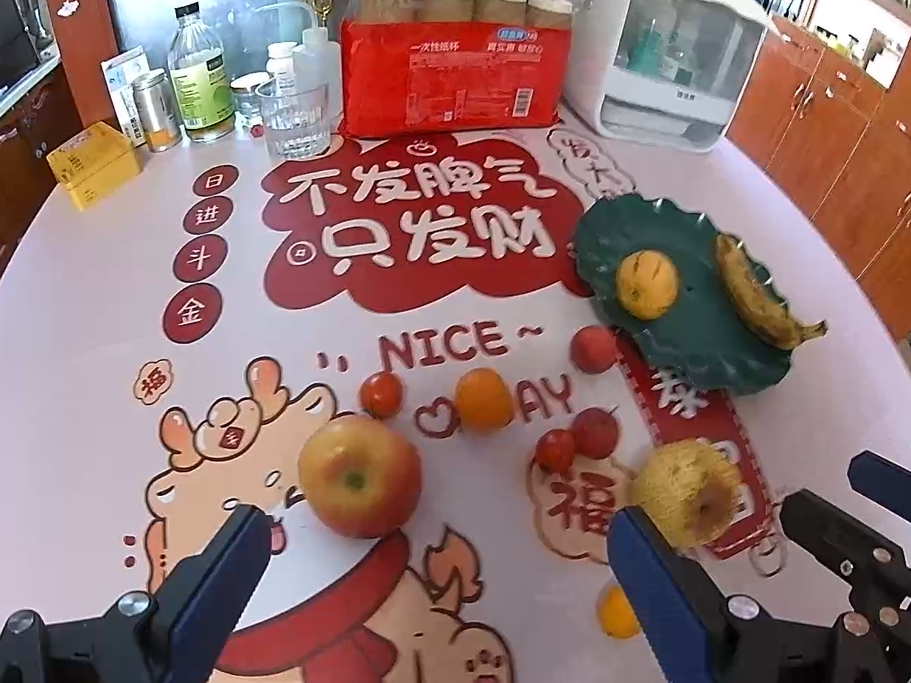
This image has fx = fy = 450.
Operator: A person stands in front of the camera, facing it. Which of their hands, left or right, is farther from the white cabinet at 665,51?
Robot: Right
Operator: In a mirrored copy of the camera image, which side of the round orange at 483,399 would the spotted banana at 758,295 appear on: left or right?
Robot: Left
